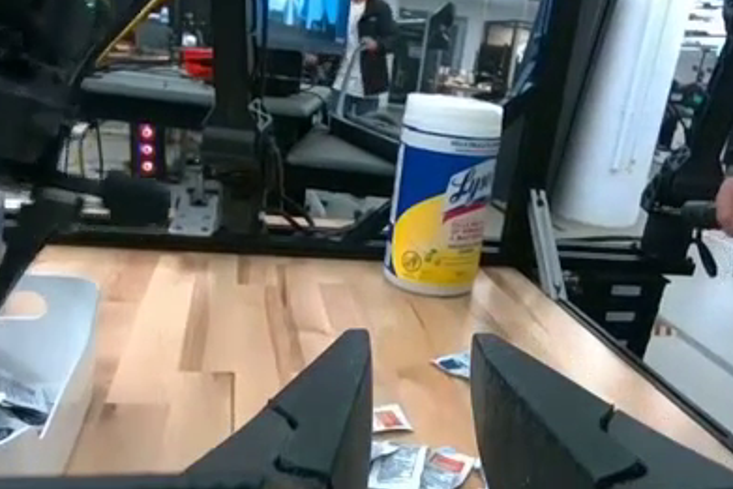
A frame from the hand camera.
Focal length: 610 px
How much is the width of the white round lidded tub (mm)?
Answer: 97 mm
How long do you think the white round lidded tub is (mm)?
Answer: 203 mm
